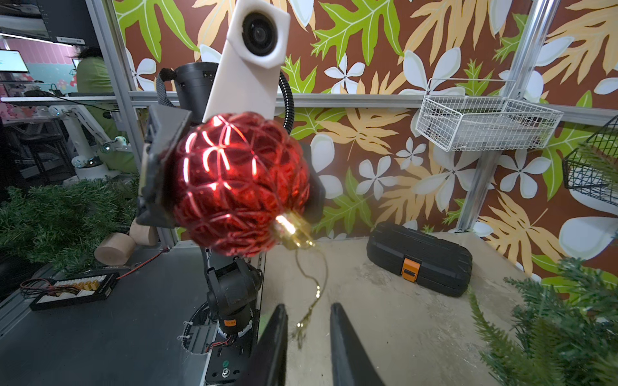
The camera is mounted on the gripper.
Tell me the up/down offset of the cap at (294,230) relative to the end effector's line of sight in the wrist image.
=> 4.3 centimetres up.
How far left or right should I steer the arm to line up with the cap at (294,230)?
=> 0.5 centimetres left.
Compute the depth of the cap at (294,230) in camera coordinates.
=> 7.6 centimetres.
